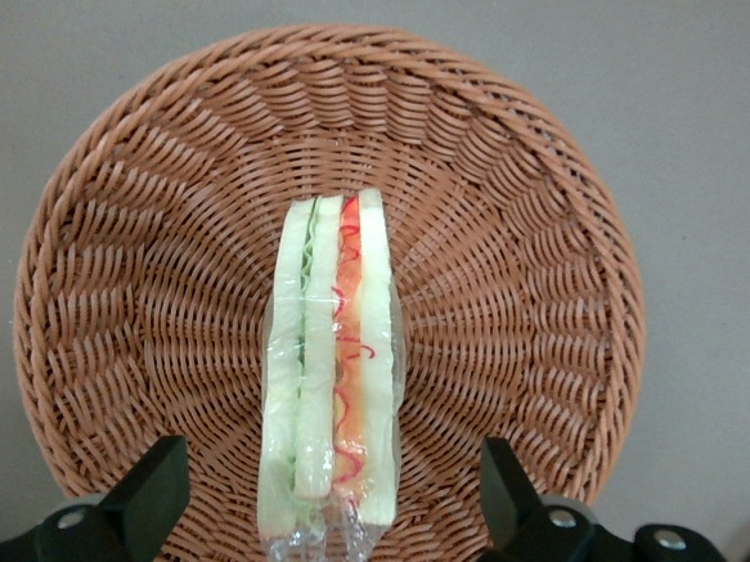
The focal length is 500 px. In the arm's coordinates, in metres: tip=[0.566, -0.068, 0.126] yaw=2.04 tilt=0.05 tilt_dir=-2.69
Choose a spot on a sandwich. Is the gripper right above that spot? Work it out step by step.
Sandwich: at (329, 382)
Where the gripper would land: (339, 437)
Error right in the image ≈ -0.004 m
Error up in the image ≈ 0.014 m
Image right, in the arm's axes = (cos(yaw), sin(yaw)) = (cos(2.04), sin(2.04)) = (-0.452, 0.892)
Image up, in the arm's axes = (-sin(yaw), cos(yaw)) = (-0.892, -0.452)
Move = error right * image right + error up * image up = -0.004 * (-0.452, 0.892) + 0.014 * (-0.892, -0.452) = (-0.011, -0.010) m
Target = tip + move = (0.566, -0.068) + (-0.011, -0.010) = (0.555, -0.078) m
Distance to move = sqrt((-0.011)^2 + (-0.010)^2) = 0.015 m
Lined up (within 0.02 m)? 0.015 < 0.02, so yes
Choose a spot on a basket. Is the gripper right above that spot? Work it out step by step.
Basket: at (513, 255)
Where the gripper would land: (339, 437)
Error right in the image ≈ 0.088 m
Error up in the image ≈ 0.055 m
Image right, in the arm's axes = (cos(yaw), sin(yaw)) = (cos(2.04), sin(2.04)) = (-0.452, 0.892)
Image up, in the arm's axes = (-sin(yaw), cos(yaw)) = (-0.892, -0.452)
Move = error right * image right + error up * image up = 0.088 * (-0.452, 0.892) + 0.055 * (-0.892, -0.452) = (-0.089, 0.054) m
Target = tip + move = (0.566, -0.068) + (-0.089, 0.054) = (0.477, -0.014) m
Distance to move = sqrt((-0.089)^2 + 0.054^2) = 0.104 m
Lined up (within 0.02 m)? 0.104 >= 0.02, so no
